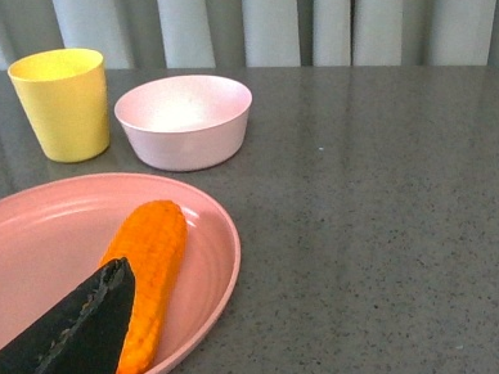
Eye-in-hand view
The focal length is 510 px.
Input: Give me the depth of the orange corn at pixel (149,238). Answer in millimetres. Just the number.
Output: 304
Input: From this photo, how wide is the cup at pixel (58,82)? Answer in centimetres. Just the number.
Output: 6.6
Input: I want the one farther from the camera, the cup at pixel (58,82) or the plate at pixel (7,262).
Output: cup
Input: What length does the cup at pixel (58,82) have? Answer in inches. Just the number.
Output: 4.0
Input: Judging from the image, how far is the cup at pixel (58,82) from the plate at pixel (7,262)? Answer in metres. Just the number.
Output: 0.146
